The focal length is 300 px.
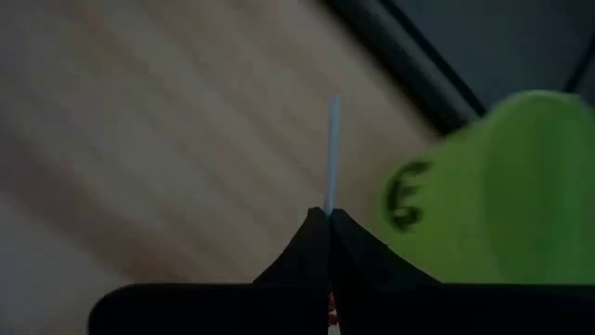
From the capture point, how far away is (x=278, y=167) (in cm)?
24.5

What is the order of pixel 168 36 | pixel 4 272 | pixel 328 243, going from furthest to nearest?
pixel 168 36, pixel 4 272, pixel 328 243

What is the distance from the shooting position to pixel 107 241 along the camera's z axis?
0.199 metres

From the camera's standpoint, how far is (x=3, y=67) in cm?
19.4

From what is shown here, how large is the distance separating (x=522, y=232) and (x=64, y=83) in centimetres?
36.1

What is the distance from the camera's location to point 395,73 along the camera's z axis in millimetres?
287

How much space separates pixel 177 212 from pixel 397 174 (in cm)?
17.4

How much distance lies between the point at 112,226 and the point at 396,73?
0.267 meters

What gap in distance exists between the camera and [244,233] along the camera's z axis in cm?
22.9

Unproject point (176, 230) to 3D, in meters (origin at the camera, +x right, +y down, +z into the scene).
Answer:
(-0.088, 0.043, 0.214)

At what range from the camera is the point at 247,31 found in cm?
25.3

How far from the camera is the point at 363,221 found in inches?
10.35

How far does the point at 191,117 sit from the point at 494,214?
26.3 cm

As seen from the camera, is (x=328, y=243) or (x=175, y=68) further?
(x=175, y=68)

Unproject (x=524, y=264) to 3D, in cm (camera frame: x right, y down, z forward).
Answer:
(17.8, 7.5, 23.7)

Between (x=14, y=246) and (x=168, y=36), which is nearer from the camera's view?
(x=14, y=246)

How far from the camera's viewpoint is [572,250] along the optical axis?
8.57 inches
